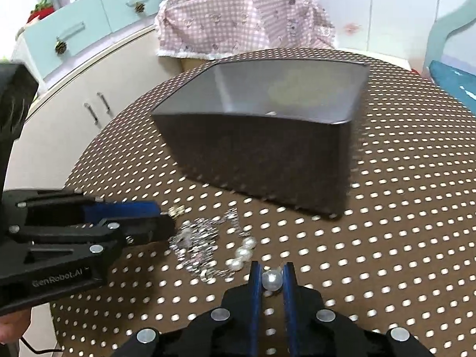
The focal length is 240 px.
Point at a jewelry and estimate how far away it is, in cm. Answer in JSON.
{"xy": [194, 246], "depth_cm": 16.0}
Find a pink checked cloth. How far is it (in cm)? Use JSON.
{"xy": [205, 21], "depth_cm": 74.8}
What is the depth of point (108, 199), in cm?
20.3
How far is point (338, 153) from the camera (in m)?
0.114
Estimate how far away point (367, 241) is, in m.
0.151
